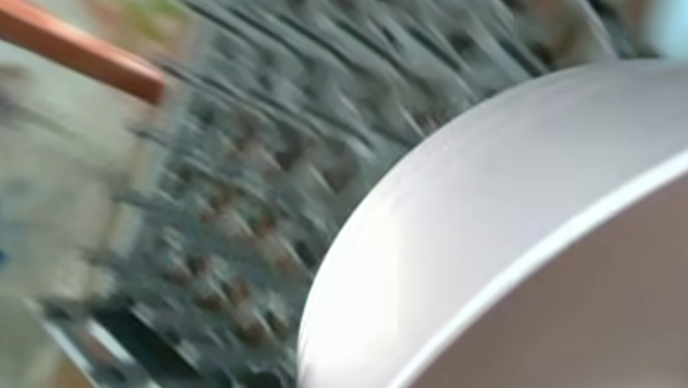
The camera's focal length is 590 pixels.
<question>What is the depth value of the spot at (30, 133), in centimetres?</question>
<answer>Around 52 centimetres.</answer>
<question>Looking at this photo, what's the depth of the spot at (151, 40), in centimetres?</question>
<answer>Somewhere near 58 centimetres.</answer>
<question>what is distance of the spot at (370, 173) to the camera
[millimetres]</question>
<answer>379 millimetres or so.</answer>
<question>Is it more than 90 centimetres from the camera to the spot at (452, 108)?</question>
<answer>No.</answer>
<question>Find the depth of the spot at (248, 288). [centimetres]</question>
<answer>42 centimetres from the camera.</answer>
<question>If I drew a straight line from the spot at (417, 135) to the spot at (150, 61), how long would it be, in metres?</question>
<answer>About 0.34 metres.</answer>
